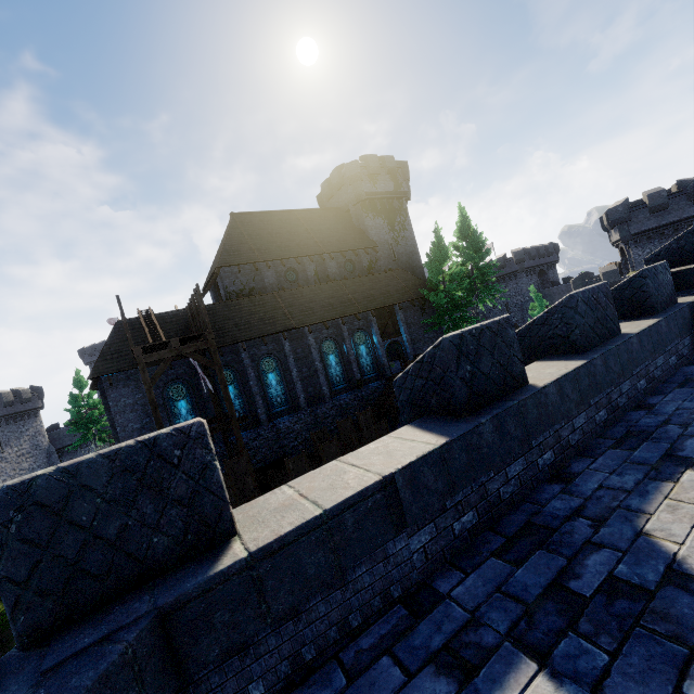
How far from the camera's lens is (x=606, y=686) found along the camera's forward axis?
2002 mm

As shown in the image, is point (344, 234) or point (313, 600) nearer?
point (313, 600)

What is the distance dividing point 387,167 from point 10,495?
38.2 meters

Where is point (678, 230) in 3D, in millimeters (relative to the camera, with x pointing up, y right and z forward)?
(10865, 30878, 32344)

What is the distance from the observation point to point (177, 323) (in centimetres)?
2264

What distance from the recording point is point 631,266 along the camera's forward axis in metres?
34.9

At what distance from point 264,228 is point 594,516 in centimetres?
3116

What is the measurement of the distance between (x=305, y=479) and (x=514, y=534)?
2.17 metres

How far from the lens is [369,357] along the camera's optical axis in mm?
28859

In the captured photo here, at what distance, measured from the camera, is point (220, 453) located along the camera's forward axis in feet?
71.2

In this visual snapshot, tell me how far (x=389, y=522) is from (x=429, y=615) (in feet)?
2.38

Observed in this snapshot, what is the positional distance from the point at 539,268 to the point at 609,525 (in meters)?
59.6

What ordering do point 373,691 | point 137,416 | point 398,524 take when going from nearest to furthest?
point 373,691 → point 398,524 → point 137,416

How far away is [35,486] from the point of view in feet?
7.24

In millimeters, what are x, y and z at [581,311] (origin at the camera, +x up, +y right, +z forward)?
(572, 3811, 5633)

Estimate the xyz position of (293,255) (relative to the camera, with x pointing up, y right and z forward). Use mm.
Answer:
(7716, -4520, 29219)

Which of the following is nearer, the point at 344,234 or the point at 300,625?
the point at 300,625

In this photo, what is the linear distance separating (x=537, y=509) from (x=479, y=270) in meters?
31.8

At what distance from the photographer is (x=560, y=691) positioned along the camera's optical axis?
2031 millimetres

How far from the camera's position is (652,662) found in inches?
80.9

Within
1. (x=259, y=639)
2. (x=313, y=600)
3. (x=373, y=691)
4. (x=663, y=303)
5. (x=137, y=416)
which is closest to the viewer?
(x=373, y=691)

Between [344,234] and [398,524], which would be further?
[344,234]

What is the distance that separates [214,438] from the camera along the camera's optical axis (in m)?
22.1
